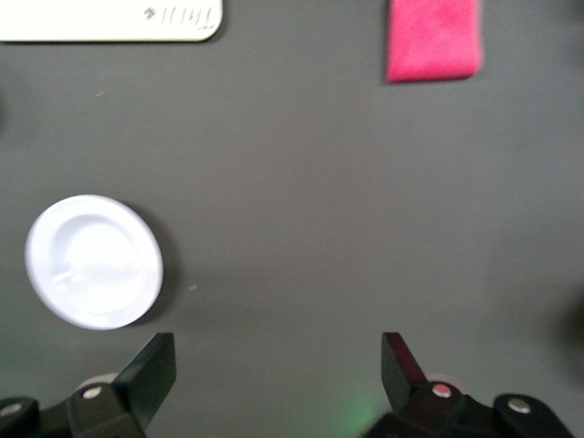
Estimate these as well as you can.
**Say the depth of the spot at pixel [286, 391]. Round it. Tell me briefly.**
24 inches from the camera.

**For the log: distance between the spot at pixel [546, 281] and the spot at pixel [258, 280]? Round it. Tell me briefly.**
About 18 inches, straight-line.

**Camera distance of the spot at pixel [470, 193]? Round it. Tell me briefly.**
About 21 inches.

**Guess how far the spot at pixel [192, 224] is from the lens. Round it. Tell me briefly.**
Somewhere near 22 inches.

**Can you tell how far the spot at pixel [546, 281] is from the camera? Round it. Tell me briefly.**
21 inches from the camera.

